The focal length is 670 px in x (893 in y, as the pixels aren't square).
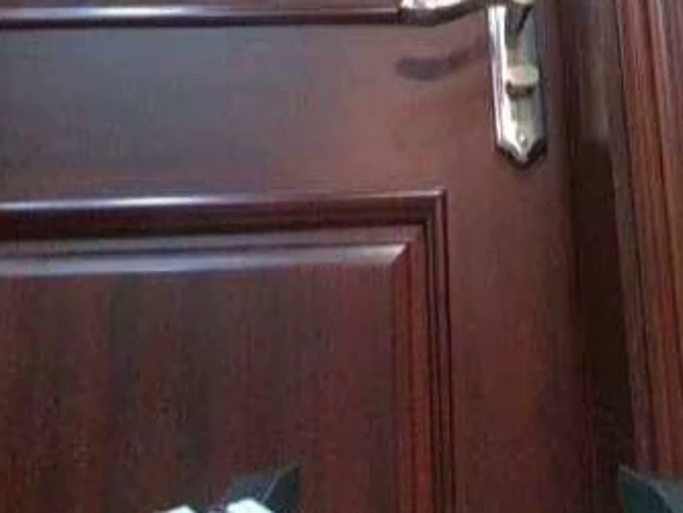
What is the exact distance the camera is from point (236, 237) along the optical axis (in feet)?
1.86

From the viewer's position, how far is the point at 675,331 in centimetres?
42.8

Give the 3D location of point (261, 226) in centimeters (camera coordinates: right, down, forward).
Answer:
(-6.3, -2.0, 56.7)

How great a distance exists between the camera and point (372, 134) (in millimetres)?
576

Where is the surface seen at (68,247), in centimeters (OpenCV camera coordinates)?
(-21.7, -0.6, 57.3)

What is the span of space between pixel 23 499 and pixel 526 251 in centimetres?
42.0

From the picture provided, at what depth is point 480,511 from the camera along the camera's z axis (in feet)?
1.70

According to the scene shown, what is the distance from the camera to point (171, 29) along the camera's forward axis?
23.76 inches

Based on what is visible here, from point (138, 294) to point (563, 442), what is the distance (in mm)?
354

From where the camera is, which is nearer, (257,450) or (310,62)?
(257,450)

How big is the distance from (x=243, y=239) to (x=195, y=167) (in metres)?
0.06

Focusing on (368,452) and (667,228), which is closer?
(667,228)

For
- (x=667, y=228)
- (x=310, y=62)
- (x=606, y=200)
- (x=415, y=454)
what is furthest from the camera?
(x=310, y=62)

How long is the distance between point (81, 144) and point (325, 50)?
0.21 meters

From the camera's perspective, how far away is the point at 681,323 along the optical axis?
42.5 centimetres

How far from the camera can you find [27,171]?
0.59 m

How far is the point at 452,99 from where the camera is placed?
57.7 centimetres

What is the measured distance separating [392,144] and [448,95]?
0.06 metres

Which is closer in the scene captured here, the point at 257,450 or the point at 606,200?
the point at 606,200

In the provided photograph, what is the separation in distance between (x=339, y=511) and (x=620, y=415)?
221 millimetres

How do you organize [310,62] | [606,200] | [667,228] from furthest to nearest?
[310,62] → [606,200] → [667,228]

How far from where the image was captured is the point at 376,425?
0.54 metres

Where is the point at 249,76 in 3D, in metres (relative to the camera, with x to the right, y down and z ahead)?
(-0.077, -0.117, 0.591)
